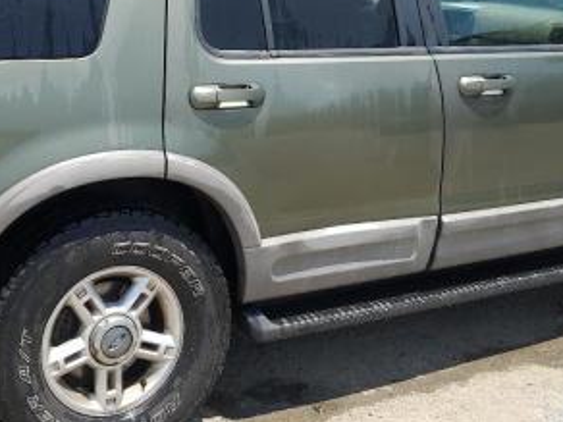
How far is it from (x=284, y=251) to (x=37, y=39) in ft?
3.55

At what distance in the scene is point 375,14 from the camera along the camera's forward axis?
3.41 meters

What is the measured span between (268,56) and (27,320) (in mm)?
1126

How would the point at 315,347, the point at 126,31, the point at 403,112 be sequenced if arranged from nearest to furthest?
the point at 126,31 → the point at 403,112 → the point at 315,347

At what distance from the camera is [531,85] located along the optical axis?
371 centimetres

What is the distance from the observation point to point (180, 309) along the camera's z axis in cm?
313

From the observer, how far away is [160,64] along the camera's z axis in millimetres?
2907

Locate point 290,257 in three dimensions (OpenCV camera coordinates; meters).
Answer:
(0.03, 0.15, 3.27)

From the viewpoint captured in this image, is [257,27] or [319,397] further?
[319,397]

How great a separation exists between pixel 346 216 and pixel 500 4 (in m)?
1.18

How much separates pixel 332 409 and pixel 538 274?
1.02m

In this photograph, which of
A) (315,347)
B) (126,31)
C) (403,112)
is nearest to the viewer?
(126,31)

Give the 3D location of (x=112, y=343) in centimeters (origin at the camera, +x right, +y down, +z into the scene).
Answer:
(-53, 41, 301)

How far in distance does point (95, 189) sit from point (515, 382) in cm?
191

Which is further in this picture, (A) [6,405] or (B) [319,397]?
(B) [319,397]

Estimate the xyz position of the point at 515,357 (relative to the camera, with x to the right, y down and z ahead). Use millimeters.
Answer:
(977, 606, 4130)

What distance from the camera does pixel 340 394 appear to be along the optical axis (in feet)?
12.3

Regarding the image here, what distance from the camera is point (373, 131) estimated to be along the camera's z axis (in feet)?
10.9

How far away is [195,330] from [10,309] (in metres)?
0.64

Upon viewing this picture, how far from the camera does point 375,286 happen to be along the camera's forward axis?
3.66m

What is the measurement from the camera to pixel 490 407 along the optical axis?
3.68 meters

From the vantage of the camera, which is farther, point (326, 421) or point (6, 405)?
point (326, 421)

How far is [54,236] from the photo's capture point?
285 centimetres
